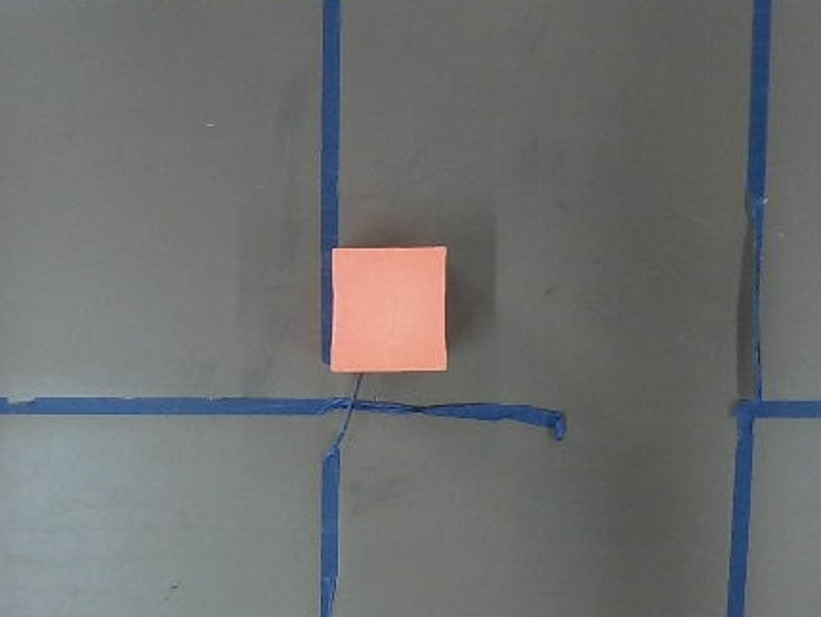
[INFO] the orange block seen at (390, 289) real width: 6 centimetres
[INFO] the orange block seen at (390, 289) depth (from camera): 45 centimetres
